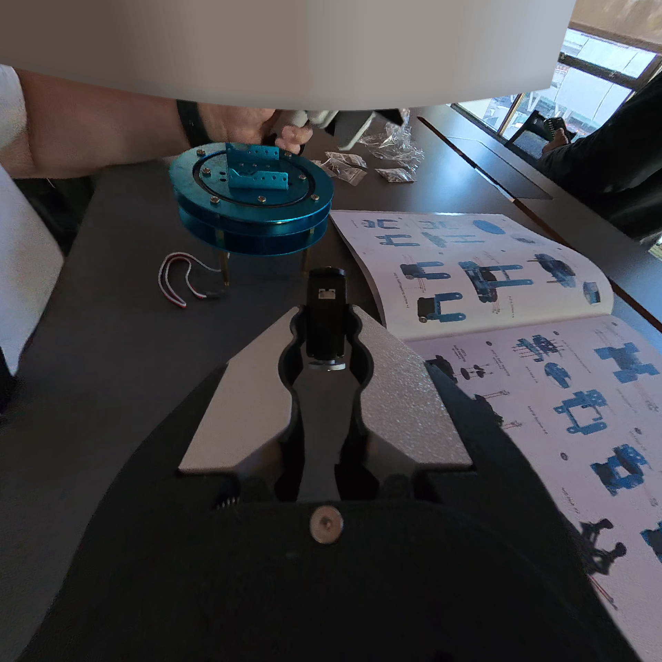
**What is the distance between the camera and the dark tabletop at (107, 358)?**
18.2 cm

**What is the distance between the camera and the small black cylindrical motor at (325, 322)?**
13.6 cm

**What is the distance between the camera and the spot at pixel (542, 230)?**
41.9 cm

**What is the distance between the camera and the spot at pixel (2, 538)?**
12.4 cm

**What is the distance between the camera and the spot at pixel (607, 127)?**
65.4 cm

